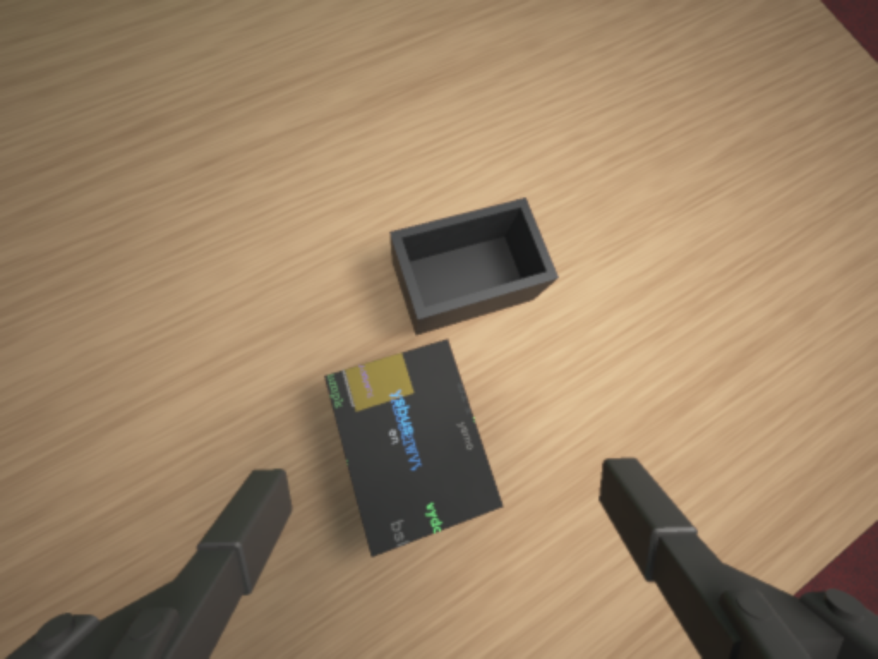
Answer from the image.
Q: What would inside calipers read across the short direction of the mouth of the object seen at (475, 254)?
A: 6.2 cm
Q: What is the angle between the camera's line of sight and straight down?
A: 14°
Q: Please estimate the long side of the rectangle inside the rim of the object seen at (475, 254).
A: 10.7 cm
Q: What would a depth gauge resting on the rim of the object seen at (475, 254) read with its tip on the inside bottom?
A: 5.4 cm
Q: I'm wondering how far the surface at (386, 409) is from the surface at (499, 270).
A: 17.5 cm
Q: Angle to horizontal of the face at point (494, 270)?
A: 0°
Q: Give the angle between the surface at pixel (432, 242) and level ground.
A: 90°
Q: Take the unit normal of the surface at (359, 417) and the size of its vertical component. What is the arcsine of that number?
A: 90°
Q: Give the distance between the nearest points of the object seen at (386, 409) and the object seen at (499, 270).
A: 1.9 cm
